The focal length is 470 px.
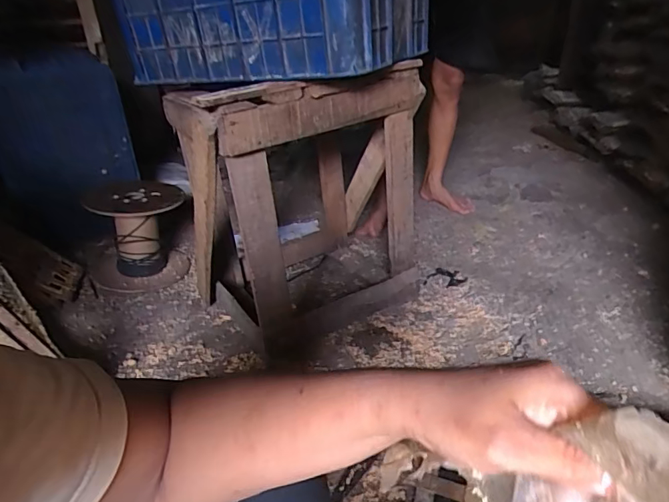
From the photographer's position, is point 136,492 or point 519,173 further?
point 519,173

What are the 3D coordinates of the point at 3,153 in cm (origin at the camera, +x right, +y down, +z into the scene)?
(-115.9, -34.2, 165.6)

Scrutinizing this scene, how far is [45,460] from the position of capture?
0.239 metres

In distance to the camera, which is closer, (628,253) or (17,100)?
(628,253)

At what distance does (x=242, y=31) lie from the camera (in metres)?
0.929

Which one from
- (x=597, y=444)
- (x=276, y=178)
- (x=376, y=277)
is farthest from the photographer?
(x=276, y=178)

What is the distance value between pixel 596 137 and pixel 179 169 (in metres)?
1.964

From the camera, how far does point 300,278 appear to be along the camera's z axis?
4.946 ft

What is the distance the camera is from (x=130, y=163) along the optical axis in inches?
71.22

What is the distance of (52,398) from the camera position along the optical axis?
0.842 ft

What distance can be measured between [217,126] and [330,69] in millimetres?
231

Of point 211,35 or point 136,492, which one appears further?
point 211,35

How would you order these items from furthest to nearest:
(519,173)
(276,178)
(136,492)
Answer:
(276,178) → (519,173) → (136,492)

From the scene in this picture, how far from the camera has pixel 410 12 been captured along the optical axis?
3.126 feet

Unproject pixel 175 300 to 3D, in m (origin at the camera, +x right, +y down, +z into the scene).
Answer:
(-0.476, 0.147, 1.423)

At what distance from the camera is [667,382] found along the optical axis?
0.938 metres

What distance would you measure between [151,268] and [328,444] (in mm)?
1365

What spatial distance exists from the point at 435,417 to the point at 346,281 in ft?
3.925

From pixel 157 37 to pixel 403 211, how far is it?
0.716 meters

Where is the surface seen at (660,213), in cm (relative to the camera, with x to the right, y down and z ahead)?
(105.5, -12.2, 153.3)

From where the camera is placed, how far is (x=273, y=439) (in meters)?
0.304

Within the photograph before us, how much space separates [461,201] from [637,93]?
28.58 inches

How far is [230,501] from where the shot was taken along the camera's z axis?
0.335 metres
